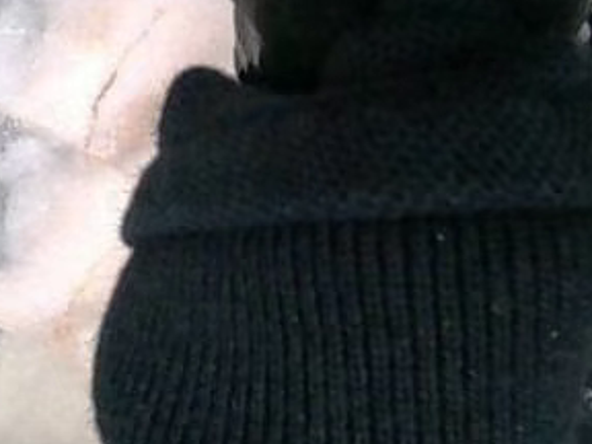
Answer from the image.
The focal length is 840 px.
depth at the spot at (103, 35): 0.836 m
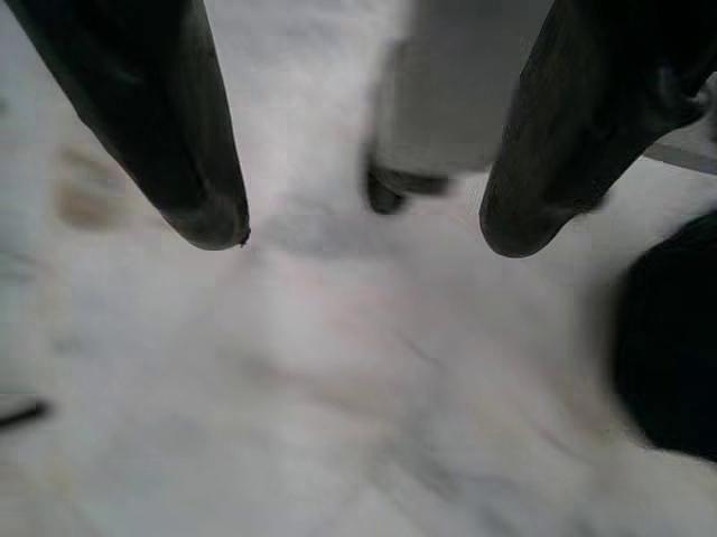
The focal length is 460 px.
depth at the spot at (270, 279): 0.585 m
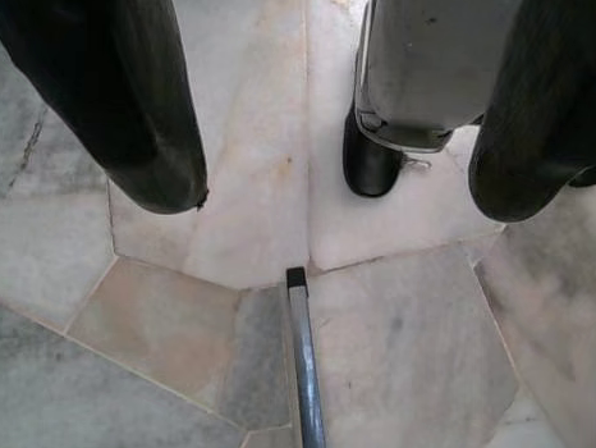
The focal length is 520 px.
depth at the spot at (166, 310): 0.619 m
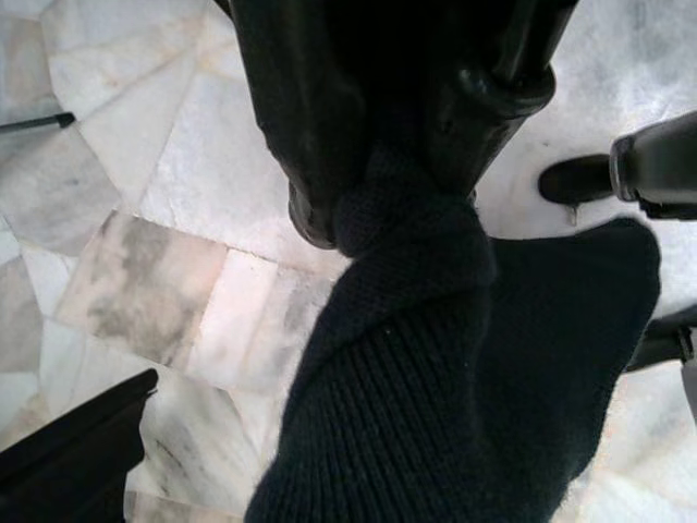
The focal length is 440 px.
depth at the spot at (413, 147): 0.064 m
